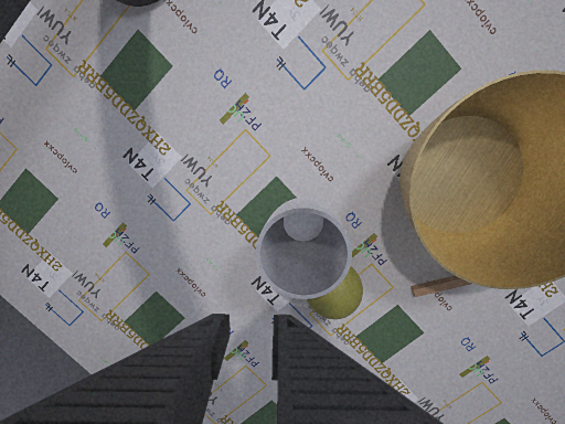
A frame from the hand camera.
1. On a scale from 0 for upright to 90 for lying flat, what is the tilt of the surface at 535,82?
approximately 10°
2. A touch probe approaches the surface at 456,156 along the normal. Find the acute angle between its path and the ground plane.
approximately 90°
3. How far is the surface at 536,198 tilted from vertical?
approximately 15°
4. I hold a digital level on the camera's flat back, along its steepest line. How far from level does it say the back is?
approximately 13°
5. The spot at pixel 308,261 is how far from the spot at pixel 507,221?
approximately 19.3cm
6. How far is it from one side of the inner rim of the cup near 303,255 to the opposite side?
approximately 6.2cm
